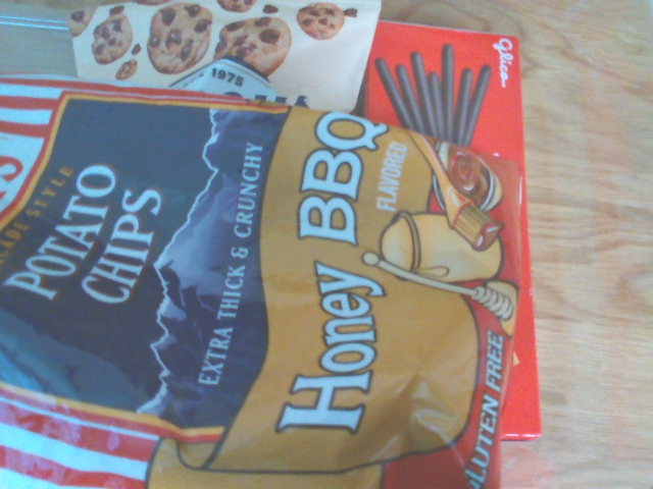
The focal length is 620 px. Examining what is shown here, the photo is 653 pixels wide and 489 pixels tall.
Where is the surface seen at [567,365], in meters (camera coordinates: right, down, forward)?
(0.093, 0.049, 0.242)

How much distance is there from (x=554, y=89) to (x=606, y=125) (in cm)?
2.7

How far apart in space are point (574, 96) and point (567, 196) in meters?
0.04

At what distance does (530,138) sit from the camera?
0.26 m

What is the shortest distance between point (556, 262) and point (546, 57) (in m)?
0.09

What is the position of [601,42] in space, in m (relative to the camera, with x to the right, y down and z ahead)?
(0.120, -0.086, 0.274)

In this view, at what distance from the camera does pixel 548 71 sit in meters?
0.27

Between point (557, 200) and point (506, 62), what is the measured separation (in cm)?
6.1

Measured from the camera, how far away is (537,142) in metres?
0.26

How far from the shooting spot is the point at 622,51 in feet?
0.90

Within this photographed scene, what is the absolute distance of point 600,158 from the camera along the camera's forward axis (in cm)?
26.3

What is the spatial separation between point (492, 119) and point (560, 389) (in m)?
0.11

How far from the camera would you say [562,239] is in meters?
0.25

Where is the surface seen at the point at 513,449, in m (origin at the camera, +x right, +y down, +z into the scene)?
(0.069, 0.079, 0.232)

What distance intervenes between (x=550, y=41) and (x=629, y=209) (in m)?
0.08

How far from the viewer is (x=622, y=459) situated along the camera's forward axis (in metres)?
0.24

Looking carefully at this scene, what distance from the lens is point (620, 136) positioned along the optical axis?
0.874 ft

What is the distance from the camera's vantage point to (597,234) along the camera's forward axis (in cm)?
25.5
